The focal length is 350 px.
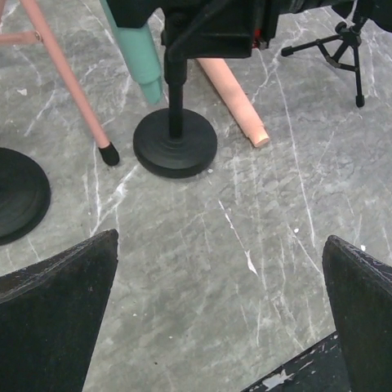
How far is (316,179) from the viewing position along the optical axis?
20.49 inches

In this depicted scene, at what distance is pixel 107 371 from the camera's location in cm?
34.8

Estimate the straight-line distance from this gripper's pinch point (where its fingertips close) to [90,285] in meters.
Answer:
0.054

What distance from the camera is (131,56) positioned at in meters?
0.338

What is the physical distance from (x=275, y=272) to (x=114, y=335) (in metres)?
0.199

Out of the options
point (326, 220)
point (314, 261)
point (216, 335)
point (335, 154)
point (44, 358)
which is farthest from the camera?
point (335, 154)

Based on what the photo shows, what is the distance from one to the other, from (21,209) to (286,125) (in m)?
0.390

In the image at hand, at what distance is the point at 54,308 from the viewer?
0.329 ft

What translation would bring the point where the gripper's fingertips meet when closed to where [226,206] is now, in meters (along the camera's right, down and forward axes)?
(0.031, -0.005, 0.314)

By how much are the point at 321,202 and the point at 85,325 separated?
0.443m

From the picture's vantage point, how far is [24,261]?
37.9 centimetres

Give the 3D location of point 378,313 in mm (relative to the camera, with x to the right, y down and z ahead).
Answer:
(49, 31, 88)

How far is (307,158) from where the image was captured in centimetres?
53.7

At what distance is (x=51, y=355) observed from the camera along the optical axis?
3.89 inches

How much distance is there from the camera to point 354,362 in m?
0.106

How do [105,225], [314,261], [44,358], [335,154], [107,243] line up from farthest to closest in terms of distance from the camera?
[335,154]
[314,261]
[105,225]
[107,243]
[44,358]

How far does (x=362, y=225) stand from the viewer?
1.643ft

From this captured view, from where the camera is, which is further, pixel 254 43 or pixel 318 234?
pixel 318 234

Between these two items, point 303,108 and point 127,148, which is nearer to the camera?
point 127,148

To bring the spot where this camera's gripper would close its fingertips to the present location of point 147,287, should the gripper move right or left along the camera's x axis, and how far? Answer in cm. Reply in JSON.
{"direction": "left", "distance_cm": 6.2}

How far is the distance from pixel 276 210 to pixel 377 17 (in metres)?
0.258

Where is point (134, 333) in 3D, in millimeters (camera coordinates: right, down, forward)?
(-62, 141, 368)

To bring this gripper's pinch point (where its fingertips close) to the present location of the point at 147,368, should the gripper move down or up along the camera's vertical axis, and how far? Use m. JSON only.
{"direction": "down", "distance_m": 0.154}

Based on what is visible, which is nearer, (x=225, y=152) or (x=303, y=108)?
(x=225, y=152)

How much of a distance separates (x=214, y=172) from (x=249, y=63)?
244 millimetres

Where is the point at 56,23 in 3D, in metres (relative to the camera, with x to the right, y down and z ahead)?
(-0.204, -0.256, 0.545)

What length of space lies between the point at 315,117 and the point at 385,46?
1.141ft
